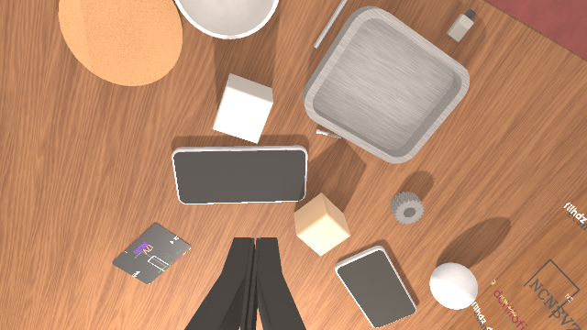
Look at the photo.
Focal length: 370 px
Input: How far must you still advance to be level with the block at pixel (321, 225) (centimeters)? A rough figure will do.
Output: approximately 21 centimeters
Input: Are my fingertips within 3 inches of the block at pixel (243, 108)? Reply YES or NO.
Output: NO
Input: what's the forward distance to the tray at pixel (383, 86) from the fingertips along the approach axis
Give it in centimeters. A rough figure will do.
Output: approximately 25 centimeters
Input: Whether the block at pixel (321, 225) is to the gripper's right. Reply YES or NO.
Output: YES
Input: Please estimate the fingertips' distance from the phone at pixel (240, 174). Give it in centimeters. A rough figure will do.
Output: approximately 26 centimeters
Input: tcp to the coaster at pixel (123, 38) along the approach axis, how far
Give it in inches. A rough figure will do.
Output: approximately 9 inches
